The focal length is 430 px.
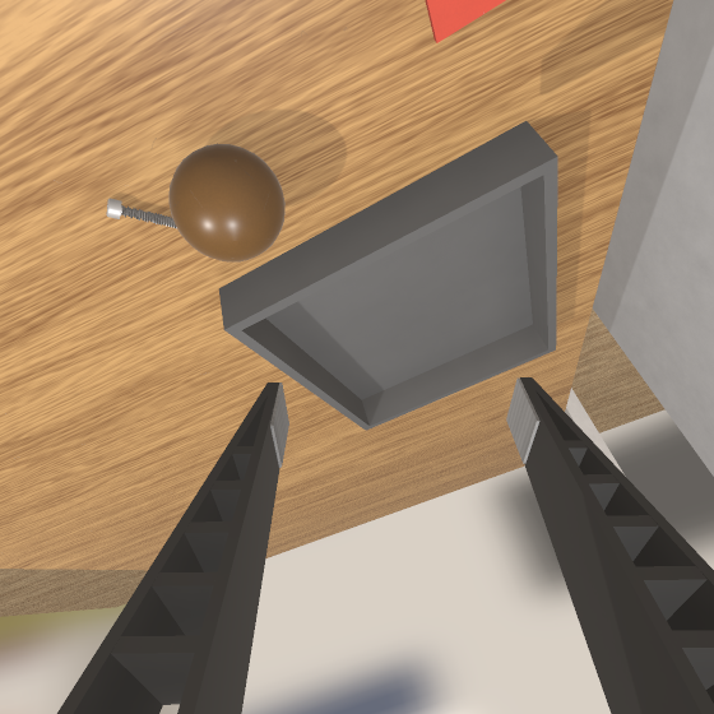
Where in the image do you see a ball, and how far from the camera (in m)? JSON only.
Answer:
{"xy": [227, 203], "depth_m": 0.182}

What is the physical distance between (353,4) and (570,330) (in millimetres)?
407

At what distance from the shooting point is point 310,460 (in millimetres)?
608

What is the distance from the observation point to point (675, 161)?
641mm

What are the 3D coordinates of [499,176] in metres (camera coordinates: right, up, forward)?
(0.078, 0.099, 0.234)

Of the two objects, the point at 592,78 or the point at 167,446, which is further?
the point at 167,446

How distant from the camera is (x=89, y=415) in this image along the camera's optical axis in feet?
1.214

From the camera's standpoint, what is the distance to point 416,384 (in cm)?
46.2

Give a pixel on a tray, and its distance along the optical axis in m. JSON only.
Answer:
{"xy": [420, 292], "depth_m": 0.344}

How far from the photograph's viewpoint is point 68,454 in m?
0.416

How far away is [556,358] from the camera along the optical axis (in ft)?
1.761

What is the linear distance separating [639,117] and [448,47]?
0.476 ft

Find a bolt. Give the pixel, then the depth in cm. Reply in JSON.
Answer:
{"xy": [140, 214], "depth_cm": 22.2}

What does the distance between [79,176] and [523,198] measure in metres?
0.258

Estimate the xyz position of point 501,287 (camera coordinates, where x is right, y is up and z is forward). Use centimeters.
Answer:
(12.5, 6.0, 36.9)

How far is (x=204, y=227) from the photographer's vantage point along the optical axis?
18.7cm

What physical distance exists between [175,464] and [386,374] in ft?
0.896

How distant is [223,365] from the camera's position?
0.361 metres

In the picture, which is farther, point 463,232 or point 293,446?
point 293,446

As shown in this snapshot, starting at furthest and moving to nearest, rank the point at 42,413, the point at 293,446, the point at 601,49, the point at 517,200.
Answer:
the point at 293,446
the point at 42,413
the point at 517,200
the point at 601,49
